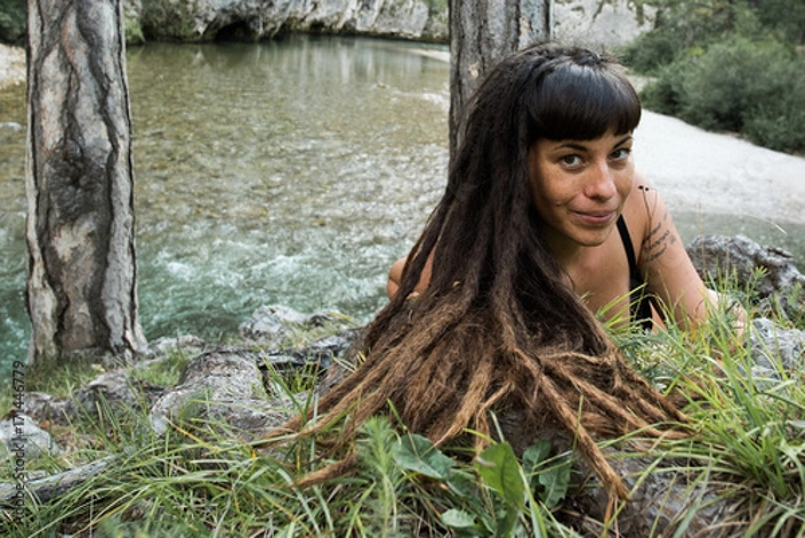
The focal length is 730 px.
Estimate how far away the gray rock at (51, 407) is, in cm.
331.6
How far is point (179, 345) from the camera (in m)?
4.607
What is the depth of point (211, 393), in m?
1.900
